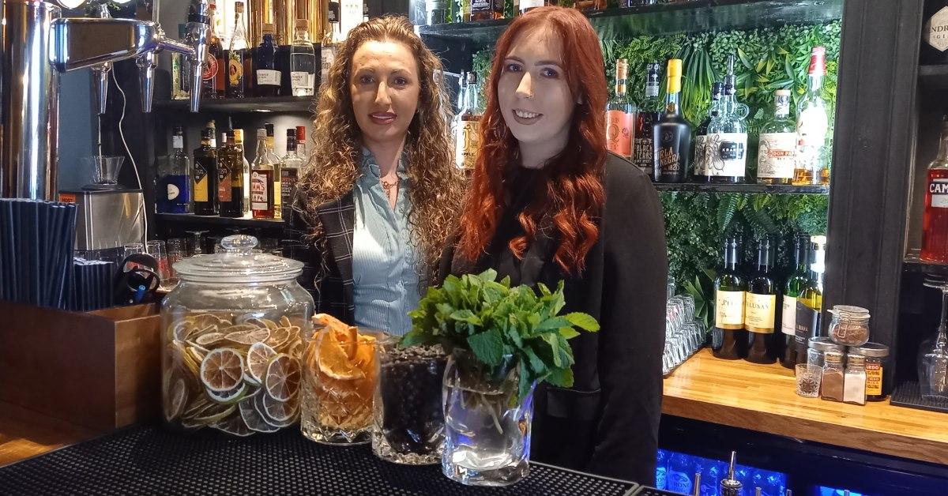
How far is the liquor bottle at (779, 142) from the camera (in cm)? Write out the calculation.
Edges: (780, 89), (774, 184)
True span ~ 24.2 cm
Span in pixels = sqrt((780 - 774)**2 + (184 - 89)**2) = 95 px
Focal length ~ 750 px
Depth = focal length * true span / span in pixels = 750 * 24.2 / 95 = 191.1 cm
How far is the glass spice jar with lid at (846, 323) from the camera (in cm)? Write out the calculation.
Edges: (827, 330), (870, 330)
True span ~ 9.4 cm
Span in pixels = 870 - 827 = 43 px
Depth = focal length * true span / span in pixels = 750 * 9.4 / 43 = 164.0 cm
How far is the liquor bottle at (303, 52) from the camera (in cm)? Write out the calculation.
Edges: (303, 18), (303, 96)
True span ~ 27.5 cm
Span in pixels = 96 - 18 = 78 px
Depth = focal length * true span / span in pixels = 750 * 27.5 / 78 = 264.4 cm
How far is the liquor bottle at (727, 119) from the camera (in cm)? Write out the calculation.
Edges: (732, 54), (725, 183)
True span ~ 33.8 cm
Span in pixels = sqrt((732 - 725)**2 + (183 - 54)**2) = 129 px
Depth = focal length * true span / span in pixels = 750 * 33.8 / 129 = 196.5 cm
